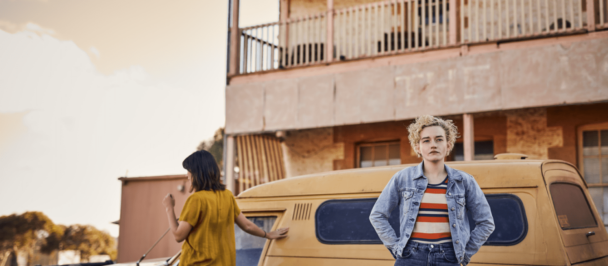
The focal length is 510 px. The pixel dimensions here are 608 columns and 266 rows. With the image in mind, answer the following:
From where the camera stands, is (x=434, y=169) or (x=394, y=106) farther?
(x=394, y=106)

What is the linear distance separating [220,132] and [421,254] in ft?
66.4

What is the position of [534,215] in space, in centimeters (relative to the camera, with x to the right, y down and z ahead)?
(135, 48, 300)

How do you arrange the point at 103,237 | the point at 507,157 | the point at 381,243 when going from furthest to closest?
1. the point at 103,237
2. the point at 507,157
3. the point at 381,243

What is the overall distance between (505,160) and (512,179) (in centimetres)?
27

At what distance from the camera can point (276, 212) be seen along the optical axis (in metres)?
3.82

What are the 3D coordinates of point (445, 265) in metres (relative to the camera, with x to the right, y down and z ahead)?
(0.64, 0.60, 2.31)

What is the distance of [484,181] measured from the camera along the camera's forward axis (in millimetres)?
3197

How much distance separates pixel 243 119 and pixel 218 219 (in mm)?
6845

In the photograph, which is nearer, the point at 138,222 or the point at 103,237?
the point at 138,222

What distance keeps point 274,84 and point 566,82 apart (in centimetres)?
495

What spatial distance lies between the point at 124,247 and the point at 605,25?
32.7 ft

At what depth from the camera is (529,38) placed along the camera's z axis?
7.96 meters

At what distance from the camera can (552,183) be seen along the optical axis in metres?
3.17

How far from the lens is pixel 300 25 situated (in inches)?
392

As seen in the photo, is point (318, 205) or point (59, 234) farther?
point (59, 234)

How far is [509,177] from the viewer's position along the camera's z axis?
3.15m

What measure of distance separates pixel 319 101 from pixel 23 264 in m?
10.8

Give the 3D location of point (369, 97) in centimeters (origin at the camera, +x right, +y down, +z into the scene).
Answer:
(114, -62, 888)

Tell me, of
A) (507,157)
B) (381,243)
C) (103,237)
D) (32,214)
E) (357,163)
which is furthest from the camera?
(103,237)

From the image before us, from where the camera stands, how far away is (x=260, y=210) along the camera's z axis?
152 inches

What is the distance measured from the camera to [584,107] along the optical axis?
8492 mm

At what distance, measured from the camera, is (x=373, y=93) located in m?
8.85
